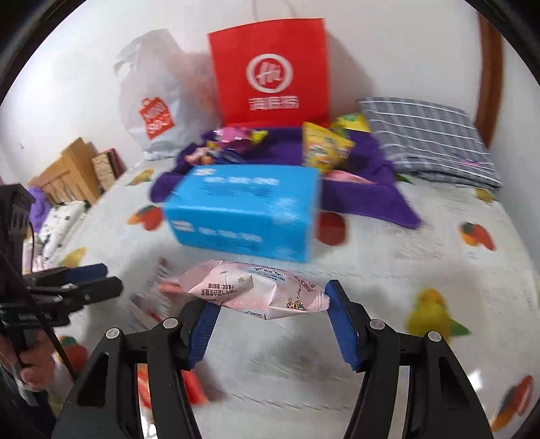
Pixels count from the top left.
- whats closer to the camera the purple towel seen at (x=364, y=199) or the grey checked cloth seen at (x=432, y=135)
= purple towel
- What's the depth of the red paper bag seen at (x=270, y=71) in this frame? (Unit: inches) Just the number.
= 12.2
- Which one is deeper in the image, the pale pink snack packet seen at (x=252, y=290) or the white Miniso bag seen at (x=153, y=111)?
= white Miniso bag
- Say which is nearer to the lens: point (x=290, y=252) or point (x=213, y=78).
= point (x=290, y=252)
- Camera distance of the blue tissue pack seen at (x=243, y=211)? (Unit: inches) Just the number.
= 6.9
- is the camera less than 5 in away from point (x=257, y=195)
= No
